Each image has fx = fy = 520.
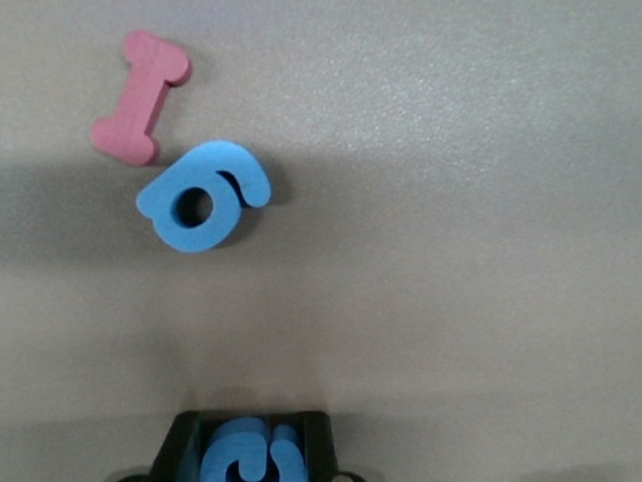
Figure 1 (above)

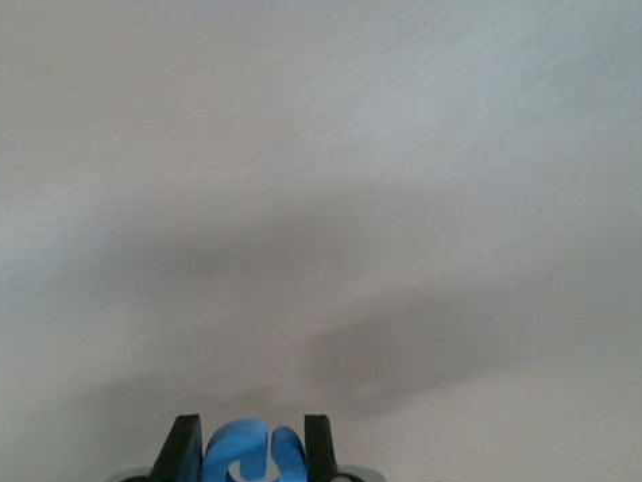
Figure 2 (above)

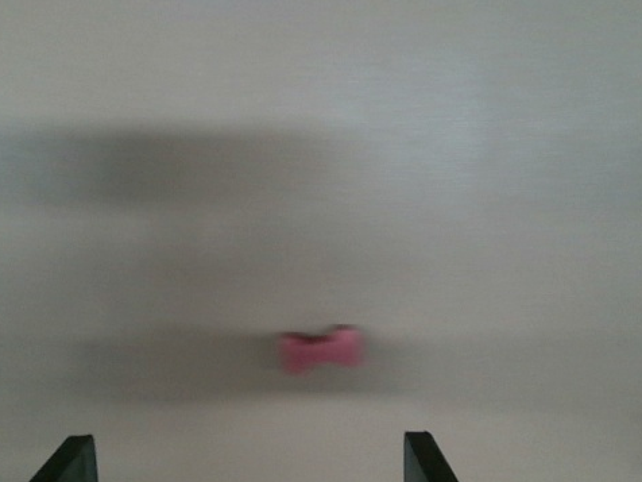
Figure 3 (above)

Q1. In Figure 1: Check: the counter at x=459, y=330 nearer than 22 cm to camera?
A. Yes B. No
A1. A

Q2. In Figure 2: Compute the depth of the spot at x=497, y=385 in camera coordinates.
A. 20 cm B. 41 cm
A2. A

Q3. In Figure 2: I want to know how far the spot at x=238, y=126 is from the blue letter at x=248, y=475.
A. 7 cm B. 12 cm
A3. B

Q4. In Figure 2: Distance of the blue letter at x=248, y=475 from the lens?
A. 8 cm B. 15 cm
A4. B

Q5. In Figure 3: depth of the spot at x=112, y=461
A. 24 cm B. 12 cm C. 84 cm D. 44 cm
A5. A

